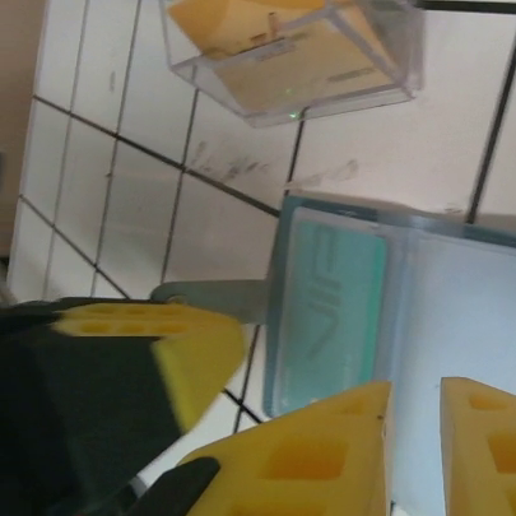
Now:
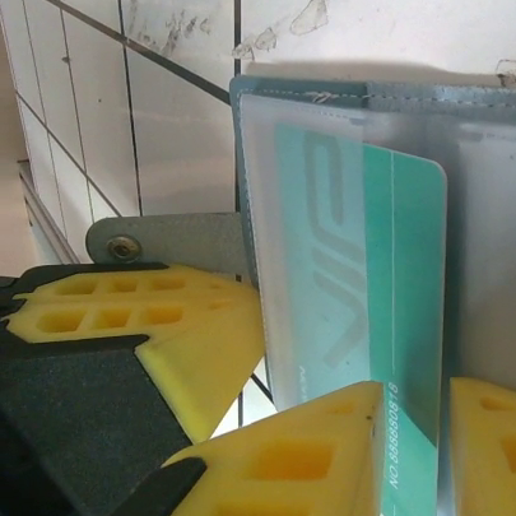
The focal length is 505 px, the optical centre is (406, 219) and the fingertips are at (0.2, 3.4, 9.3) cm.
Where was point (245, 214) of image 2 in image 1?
[279, 281]
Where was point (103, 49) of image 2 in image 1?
[158, 172]
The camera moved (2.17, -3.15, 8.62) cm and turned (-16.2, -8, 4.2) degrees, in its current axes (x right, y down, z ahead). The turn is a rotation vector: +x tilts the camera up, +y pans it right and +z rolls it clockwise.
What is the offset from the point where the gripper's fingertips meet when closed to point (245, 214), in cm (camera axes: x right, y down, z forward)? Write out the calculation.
In image 1: (279, 281)
Lens distortion: small
Corrected for the turn = (279, 281) rotated by (16.2, 8, -4.2) degrees = (352, 144)
Disparity in x = 352 − 245 = 107 px
Pixels from centre = 352 − 406 = -54 px
Depth = (focal length × move right − pixels from centre × move ahead) ÷ disparity = (505 × 2.17 − (-54) × 8.62) ÷ 107 = (1095.85 − (-465.48)) ÷ 107 = 1561.33 ÷ 107 = 14.6 cm
Right of the camera = (x − centre x) × depth ÷ focal length = (245 − 406) × 14.6 ÷ 505 = -4.7 cm
Down from the camera = (y − centre y) × depth ÷ focal length = (214 − 219) × 14.6 ÷ 505 = -0.1 cm
Offset = (right, down, depth) − fingertips = (-4.7, -0.1, 14.6) − (0.2, 3.4, 9.3) = (-4.9, -3.5, 5.3) cm
Between the fingers? no
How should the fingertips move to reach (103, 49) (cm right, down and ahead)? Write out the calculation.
In image 1: (158, 172)
Lens distortion: small
Corrected for the turn = (158, 172) rotated by (16.2, 8, -4.2) degrees = (220, 44)
Disparity in x = 220 − 103 = 117 px
Pixels from centre = 220 − 406 = -186 px
Depth = (focal length × move right − pixels from centre × move ahead) ÷ disparity = (505 × 2.17 − (-186) × 8.62) ÷ 117 = (1095.85 − (-1603.32)) ÷ 117 = 2699.17 ÷ 117 = 23.1 cm
Right of the camera ≈ -14.0 cm
Down from the camera ≈ -7.9 cm
Offset = (right, down, depth) − fingertips = (-14.0, -7.9, 23.1) − (0.2, 3.4, 9.3) = (-14.2, -11.3, 13.8) cm
Between the fingers? no
